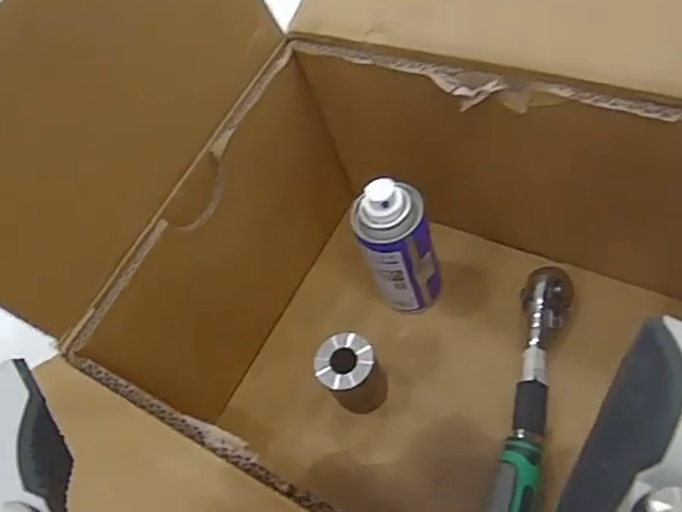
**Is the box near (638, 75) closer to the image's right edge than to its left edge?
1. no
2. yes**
2.

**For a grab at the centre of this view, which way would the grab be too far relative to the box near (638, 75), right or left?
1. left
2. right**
1.

